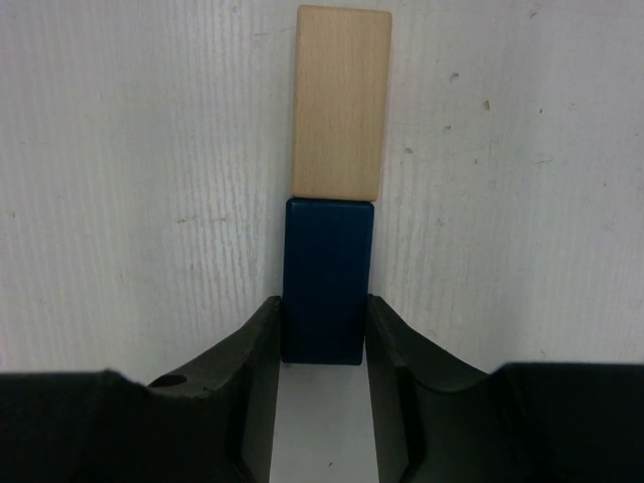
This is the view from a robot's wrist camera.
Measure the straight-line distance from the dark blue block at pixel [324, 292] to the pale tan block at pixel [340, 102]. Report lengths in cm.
6.3 centimeters
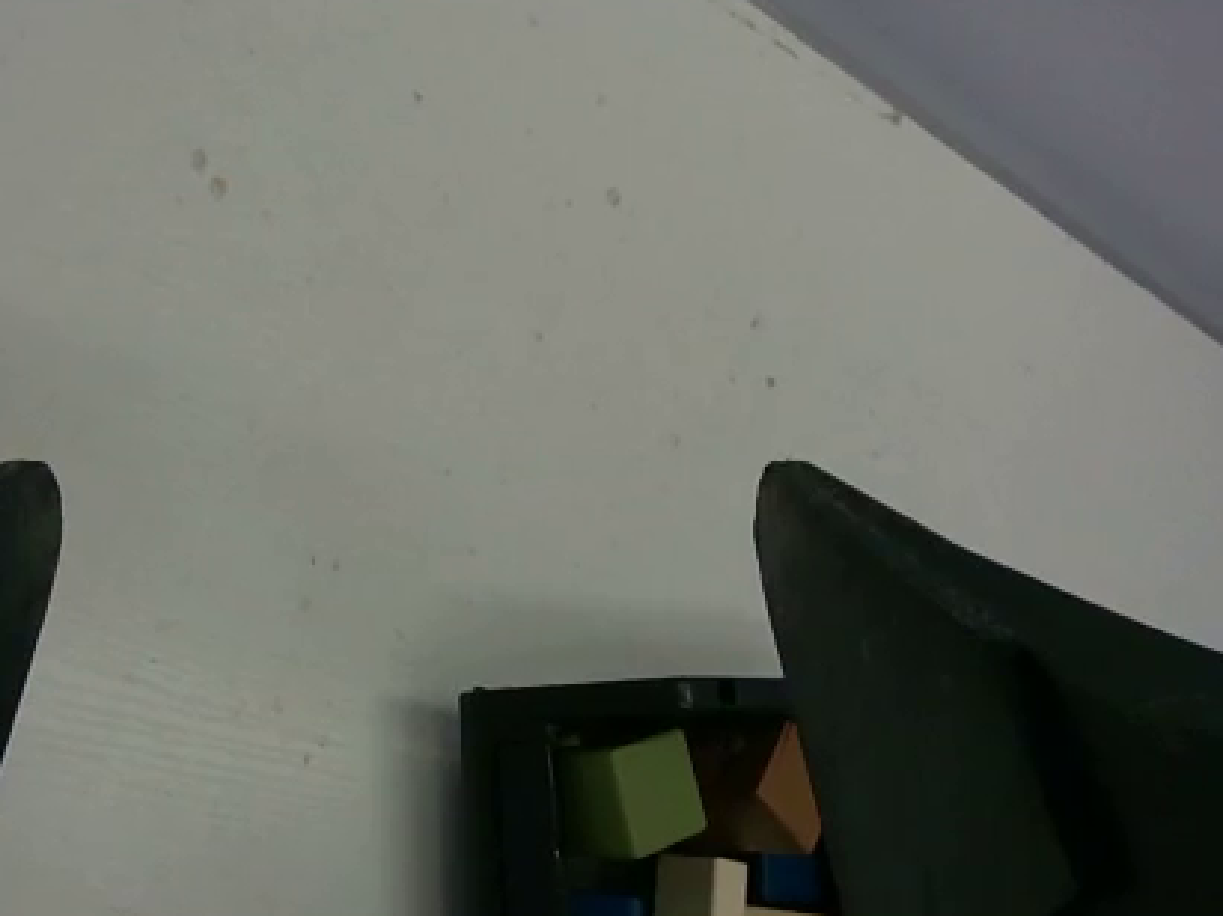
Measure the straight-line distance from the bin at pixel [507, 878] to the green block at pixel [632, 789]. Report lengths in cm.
4.4 centimeters
